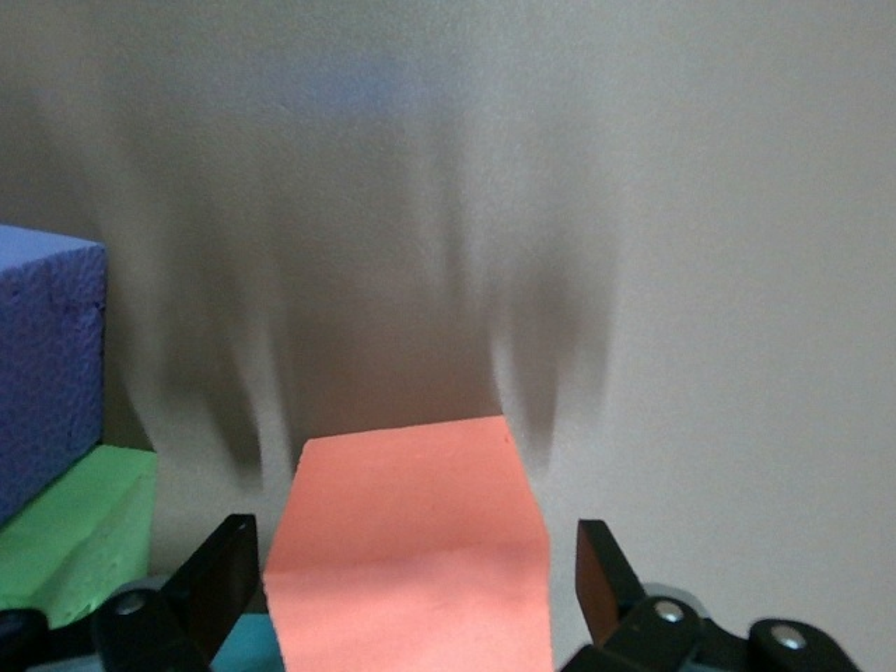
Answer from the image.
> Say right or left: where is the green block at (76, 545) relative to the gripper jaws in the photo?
left
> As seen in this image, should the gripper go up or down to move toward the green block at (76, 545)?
up
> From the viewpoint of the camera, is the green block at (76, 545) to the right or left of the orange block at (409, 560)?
left
